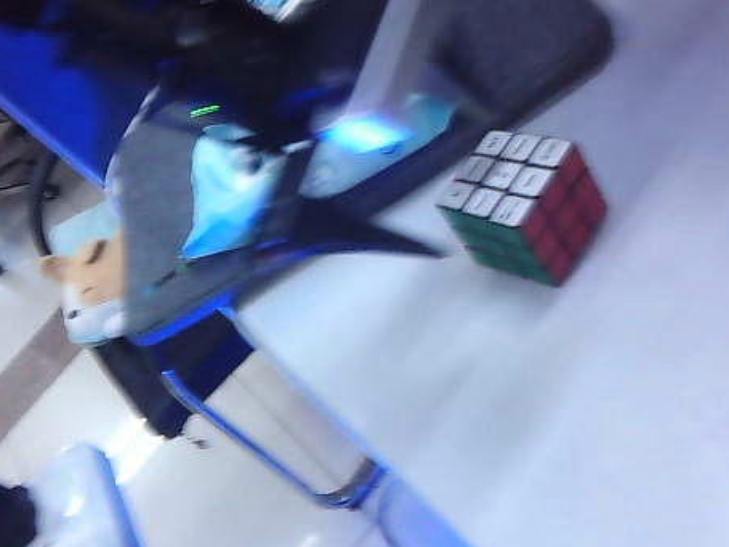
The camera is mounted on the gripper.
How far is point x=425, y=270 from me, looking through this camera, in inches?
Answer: Estimated at 18.8 in.
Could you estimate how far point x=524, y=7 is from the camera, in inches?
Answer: 21.1 in from the camera.
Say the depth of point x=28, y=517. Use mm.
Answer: 545 mm, roughly.
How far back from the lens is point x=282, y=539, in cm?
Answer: Roughly 149.3 cm.
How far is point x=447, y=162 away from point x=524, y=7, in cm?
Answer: It's about 12.7 cm.
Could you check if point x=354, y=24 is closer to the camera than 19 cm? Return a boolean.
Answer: false
